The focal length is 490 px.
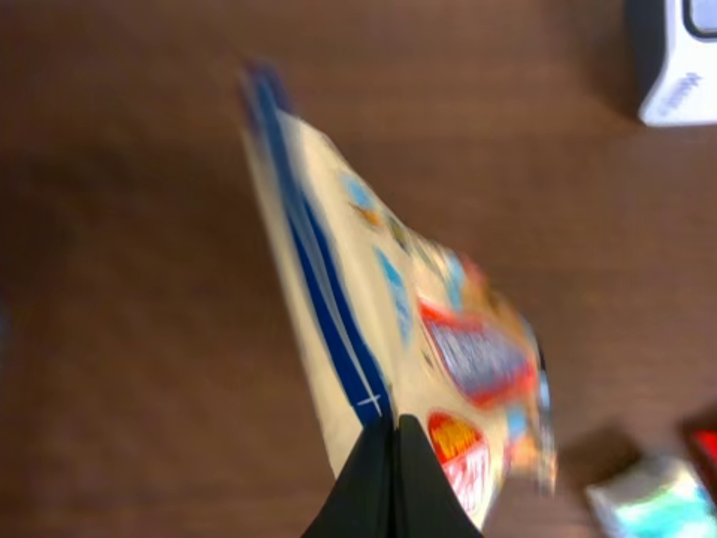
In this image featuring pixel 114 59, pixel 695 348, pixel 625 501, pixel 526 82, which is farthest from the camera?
pixel 114 59

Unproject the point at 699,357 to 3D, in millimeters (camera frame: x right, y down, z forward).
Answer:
(223, 58, 297)

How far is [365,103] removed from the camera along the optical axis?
1.208ft

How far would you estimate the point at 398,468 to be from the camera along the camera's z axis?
0.072 m

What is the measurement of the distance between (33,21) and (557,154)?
0.429 metres

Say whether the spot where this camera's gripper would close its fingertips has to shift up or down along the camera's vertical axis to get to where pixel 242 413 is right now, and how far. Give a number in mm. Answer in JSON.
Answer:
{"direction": "down", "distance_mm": 57}

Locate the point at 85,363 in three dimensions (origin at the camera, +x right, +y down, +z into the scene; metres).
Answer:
(-0.176, 0.061, 0.327)

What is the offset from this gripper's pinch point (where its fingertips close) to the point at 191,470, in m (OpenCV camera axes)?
(-0.108, 0.089, 0.208)

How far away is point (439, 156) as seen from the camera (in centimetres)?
35.1

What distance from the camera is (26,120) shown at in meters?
0.384

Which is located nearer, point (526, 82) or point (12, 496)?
point (12, 496)

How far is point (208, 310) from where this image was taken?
13.03 inches

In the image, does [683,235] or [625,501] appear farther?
[683,235]

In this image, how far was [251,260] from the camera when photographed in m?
0.339

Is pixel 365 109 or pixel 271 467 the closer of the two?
pixel 271 467

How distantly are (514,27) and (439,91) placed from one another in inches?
3.42

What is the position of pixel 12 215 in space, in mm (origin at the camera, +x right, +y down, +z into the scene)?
(-244, -38, 361)

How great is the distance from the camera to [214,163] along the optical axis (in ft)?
1.189

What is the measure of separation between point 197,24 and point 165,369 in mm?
273

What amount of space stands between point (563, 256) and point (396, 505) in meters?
0.291

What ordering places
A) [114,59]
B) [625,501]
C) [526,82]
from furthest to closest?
[114,59] → [526,82] → [625,501]

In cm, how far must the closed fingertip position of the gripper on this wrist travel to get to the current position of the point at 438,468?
2.5

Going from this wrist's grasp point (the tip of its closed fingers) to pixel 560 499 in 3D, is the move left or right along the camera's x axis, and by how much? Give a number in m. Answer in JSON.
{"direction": "right", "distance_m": 0.115}

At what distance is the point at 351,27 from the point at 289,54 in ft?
0.181

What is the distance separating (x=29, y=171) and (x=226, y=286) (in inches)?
6.93

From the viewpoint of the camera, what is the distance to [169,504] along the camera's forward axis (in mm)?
298

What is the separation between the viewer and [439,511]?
0.059 metres
